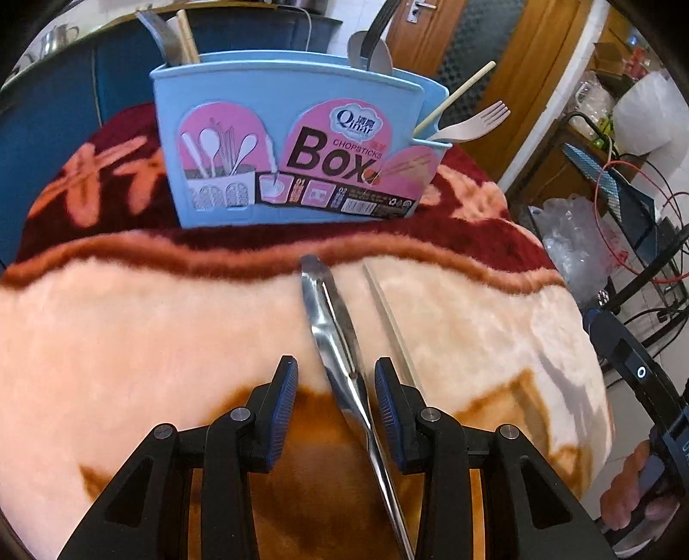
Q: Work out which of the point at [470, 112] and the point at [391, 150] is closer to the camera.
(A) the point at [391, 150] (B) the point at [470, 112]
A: (A) the point at [391, 150]
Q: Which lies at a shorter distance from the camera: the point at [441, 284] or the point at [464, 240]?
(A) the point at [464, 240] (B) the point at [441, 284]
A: (B) the point at [441, 284]
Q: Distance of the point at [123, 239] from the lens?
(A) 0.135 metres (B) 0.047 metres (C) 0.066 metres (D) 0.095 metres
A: (A) 0.135 metres
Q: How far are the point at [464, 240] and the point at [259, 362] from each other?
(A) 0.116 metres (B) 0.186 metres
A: (B) 0.186 metres
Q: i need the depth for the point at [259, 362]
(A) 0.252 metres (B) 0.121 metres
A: (B) 0.121 metres
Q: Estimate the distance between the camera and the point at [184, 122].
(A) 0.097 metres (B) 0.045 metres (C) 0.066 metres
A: (A) 0.097 metres
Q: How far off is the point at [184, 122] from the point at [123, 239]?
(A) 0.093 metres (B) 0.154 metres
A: (A) 0.093 metres
